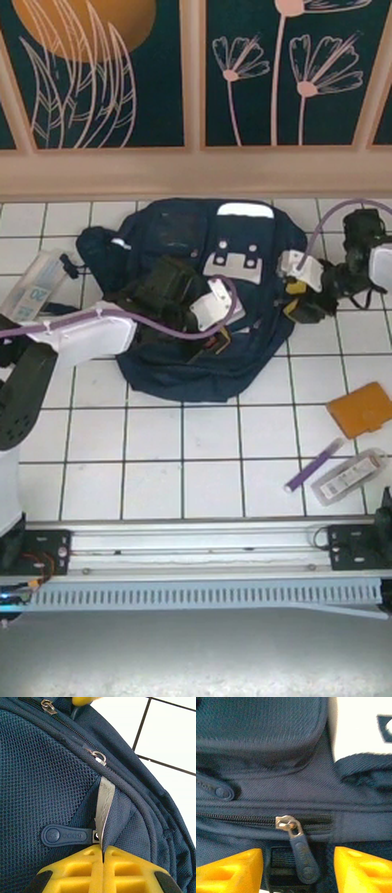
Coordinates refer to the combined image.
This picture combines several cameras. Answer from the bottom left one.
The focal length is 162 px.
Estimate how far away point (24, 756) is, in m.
0.101
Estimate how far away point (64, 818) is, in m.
0.096
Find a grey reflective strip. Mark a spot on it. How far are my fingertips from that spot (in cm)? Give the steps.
Where the fingertips would meet: pixel (101, 854), depth ≈ 9.4 cm
Grey reflective strip: pixel (104, 801), depth ≈ 9.4 cm
Ahead = object depth − fingertip depth = 9.4 − 9.4 = 0.0 cm
Right of the fingertips ≈ 0.2 cm
Down from the fingertips ≈ -3.1 cm
Straight-line distance = √(ahead² + right² + down²) = √(0.0² + 0.2² + (-3.1)²) = 3.1 cm
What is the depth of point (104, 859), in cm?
7.6
